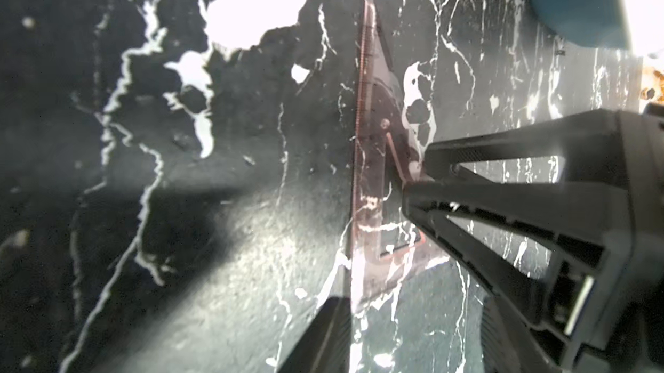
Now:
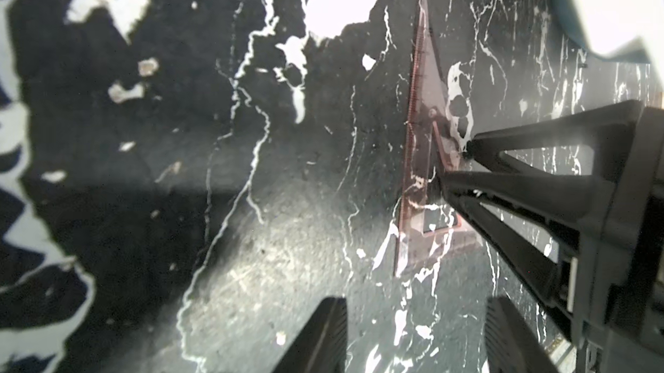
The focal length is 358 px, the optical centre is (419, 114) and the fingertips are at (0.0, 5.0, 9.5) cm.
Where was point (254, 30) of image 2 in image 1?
[129, 48]
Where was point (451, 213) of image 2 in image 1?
[413, 230]
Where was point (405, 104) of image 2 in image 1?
[351, 117]
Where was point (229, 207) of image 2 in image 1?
[109, 272]
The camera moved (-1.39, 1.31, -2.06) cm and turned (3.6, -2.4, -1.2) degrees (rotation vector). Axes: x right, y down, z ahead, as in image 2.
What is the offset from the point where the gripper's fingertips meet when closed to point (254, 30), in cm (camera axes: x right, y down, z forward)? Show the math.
Match in image 1: (129, 48)
Lens distortion: small
With the camera's turn undone = (129, 48) rotated by (-3.6, 2.4, 1.2) degrees = (157, 67)
Parallax in x = 157 - 254 = -97 px
Pixels from centre = 157 - 419 = -262 px
Depth = (focal length * move right - pixels from centre * move ahead) / parallax = (358 * (-1.39) - (-262) * (-2.06)) / (-97) = (-497.62 - 539.72) / (-97) = -1037.34 / (-97) = 10.7 cm
Right of the camera = (x - centre x) * depth / focal length = (254 - 419) * 10.7 / 358 = -4.9 cm
Down from the camera = (y - centre y) * depth / focal length = (30 - 114) * 10.7 / 358 = -2.5 cm
From the fingertips = (right, down, depth) - fingertips = (-4.9, -2.5, 10.7) - (0.0, 5.0, 9.5) = (-4.9, -7.5, 1.2) cm
Would closing now pinch that exact spot? no
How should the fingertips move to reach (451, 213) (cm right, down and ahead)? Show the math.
Match in image 1: (413, 230)
Lens distortion: small
With the camera's turn undone = (413, 230) rotated by (-3.6, 2.4, 1.2) degrees = (425, 255)
Parallax in y = 255 - 213 = 42 px
Pixels from centre = 255 - 114 = 141 px
Depth = (focal length * move down - pixels from centre * move ahead) / parallax = (358 * 1.31 - 141 * (-2.06)) / 42 = (468.98 - (-290.46)) / 42 = 759.44 / 42 = 18.1 cm
Right of the camera: about 1.6 cm
Down from the camera: about 4.7 cm
From the fingertips = (right, down, depth) - fingertips = (1.6, 4.7, 18.1) - (0.0, 5.0, 9.5) = (1.6, -0.3, 8.6) cm
Would closing now pinch that exact spot? no
